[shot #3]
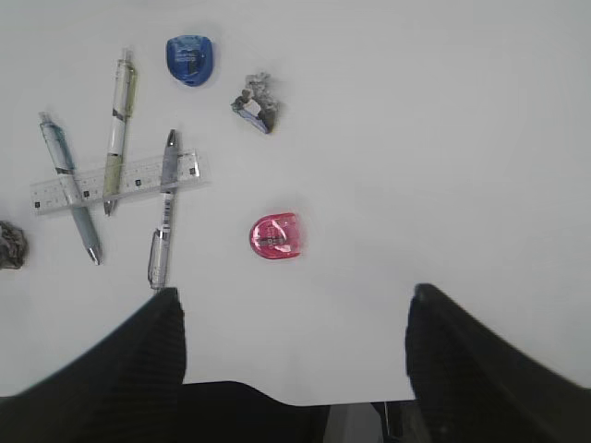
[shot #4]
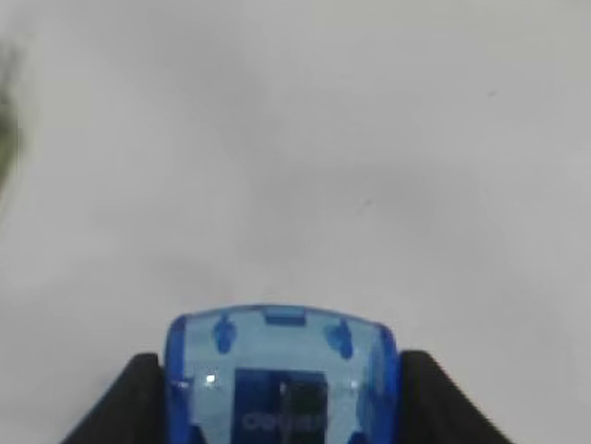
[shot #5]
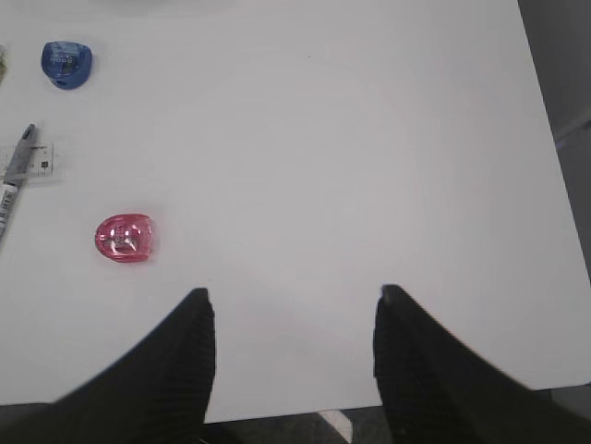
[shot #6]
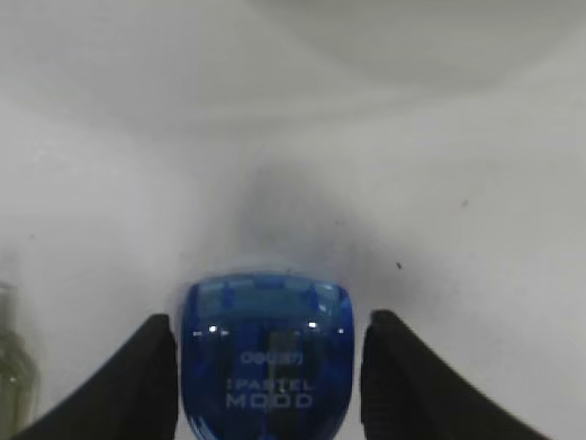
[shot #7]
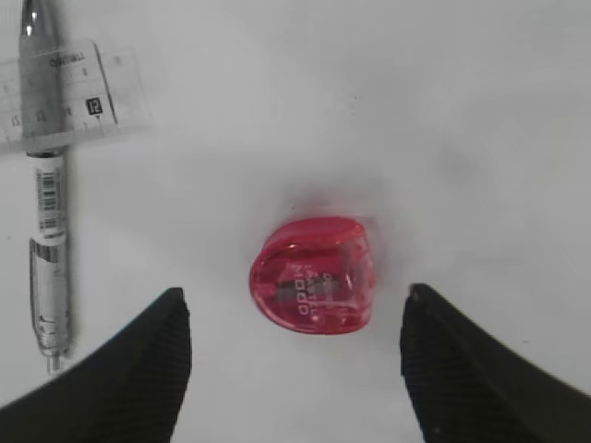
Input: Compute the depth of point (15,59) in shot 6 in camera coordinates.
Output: 5 in
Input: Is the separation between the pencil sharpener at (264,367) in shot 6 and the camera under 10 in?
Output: yes
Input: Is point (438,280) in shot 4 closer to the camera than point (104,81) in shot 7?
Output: no
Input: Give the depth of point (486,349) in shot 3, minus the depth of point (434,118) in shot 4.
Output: -3 in
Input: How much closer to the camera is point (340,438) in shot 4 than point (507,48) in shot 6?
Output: 1 in
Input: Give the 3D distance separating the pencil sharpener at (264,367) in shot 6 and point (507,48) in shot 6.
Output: 4 in
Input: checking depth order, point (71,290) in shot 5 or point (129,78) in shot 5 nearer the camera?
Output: point (71,290) in shot 5
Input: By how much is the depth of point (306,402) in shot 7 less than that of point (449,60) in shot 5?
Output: 10 in
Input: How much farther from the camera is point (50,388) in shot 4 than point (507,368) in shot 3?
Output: 4 in
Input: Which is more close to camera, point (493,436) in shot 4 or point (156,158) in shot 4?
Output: point (493,436) in shot 4
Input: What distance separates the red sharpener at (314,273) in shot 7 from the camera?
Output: 6 in
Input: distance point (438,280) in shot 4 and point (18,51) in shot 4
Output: 4 in
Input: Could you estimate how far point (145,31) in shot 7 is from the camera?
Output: 6 in
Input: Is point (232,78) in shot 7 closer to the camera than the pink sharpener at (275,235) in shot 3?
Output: yes
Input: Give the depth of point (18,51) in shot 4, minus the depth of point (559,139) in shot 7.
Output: 1 in
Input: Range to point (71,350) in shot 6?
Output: 5 in
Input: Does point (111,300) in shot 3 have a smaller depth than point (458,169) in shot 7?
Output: no
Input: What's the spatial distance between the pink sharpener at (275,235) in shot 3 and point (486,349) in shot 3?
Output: 11 in
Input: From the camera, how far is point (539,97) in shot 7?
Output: 5 in
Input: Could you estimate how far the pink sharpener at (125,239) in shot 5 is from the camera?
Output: 14 in
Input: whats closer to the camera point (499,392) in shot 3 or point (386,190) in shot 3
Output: point (499,392) in shot 3
